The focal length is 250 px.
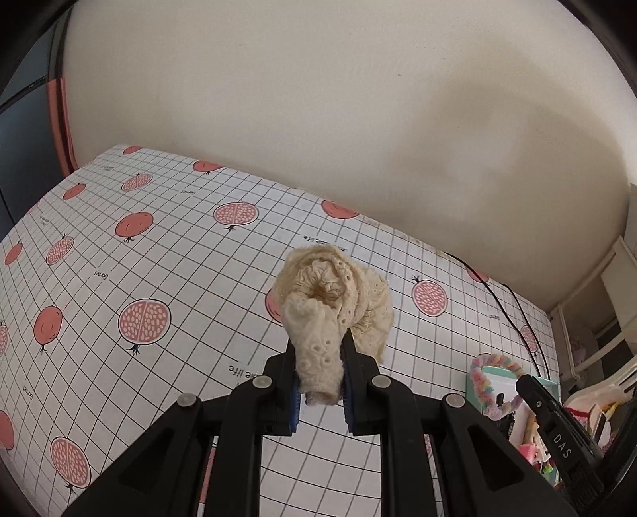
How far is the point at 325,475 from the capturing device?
0.171m

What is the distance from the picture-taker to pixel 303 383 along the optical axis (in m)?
0.086

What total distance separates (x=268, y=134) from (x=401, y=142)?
10.56 inches

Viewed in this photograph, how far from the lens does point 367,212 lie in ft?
1.651

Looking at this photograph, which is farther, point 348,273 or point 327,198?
point 327,198

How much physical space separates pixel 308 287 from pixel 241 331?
172 millimetres

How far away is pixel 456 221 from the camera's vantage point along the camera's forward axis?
1.442 ft

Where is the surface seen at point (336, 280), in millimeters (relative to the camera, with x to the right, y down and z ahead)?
(9, 3, 109)

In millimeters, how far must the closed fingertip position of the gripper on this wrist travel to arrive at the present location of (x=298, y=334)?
39

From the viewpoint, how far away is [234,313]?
26.1 cm

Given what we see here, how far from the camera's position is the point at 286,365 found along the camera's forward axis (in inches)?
3.39

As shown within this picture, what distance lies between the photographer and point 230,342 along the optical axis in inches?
9.39

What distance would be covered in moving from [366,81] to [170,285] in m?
0.437

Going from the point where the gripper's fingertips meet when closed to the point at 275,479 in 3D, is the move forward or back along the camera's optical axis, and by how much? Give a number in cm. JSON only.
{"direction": "forward", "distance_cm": 2.9}

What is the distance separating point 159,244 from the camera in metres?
0.295

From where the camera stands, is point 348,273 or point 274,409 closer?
point 274,409

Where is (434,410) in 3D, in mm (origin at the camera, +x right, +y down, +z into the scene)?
(39, 45, 65)

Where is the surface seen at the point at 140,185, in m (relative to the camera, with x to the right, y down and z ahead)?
(-0.354, -0.177, 0.371)

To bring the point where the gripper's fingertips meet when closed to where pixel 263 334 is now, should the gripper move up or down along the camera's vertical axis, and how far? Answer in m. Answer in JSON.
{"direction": "down", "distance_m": 0.031}

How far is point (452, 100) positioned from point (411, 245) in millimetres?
274

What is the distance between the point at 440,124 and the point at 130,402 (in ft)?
1.898

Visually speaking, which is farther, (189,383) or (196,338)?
(196,338)

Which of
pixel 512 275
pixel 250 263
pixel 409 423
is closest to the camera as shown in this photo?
pixel 409 423

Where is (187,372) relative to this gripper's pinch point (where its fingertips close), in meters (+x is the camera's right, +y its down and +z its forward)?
(-0.130, 0.064, 0.076)

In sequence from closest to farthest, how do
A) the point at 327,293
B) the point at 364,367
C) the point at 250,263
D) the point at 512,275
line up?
the point at 364,367, the point at 327,293, the point at 250,263, the point at 512,275

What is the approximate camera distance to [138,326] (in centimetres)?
21.9

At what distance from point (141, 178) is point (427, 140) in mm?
564
